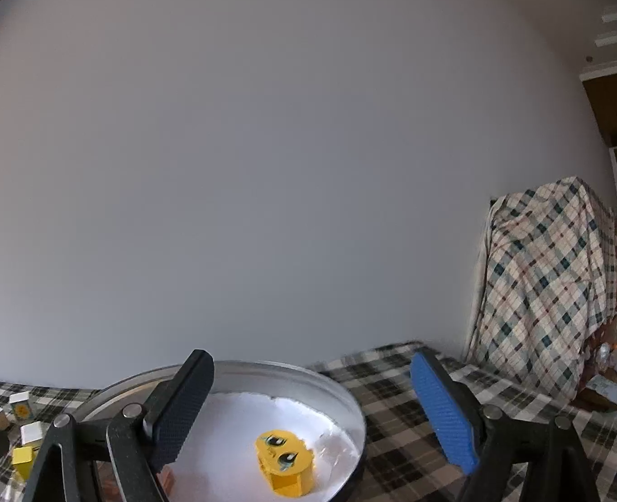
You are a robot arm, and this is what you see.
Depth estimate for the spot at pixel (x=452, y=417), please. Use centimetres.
6.5 centimetres.

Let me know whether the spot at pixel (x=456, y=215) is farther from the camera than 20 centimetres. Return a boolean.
True

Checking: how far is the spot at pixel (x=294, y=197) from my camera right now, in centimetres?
40.9 centimetres.

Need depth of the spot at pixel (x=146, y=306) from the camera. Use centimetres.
34.0 centimetres.

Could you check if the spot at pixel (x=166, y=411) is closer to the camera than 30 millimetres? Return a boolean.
False

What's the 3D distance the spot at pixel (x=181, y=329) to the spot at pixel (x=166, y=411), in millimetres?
329 millimetres.

